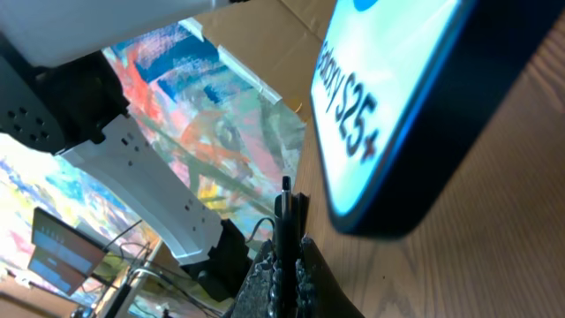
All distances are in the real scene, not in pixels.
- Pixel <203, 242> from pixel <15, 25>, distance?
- about 0.263 metres
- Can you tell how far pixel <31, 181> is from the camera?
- about 1.420 metres
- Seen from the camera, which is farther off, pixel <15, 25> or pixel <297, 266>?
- pixel <15, 25>
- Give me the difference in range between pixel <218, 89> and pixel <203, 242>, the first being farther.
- about 0.569 metres
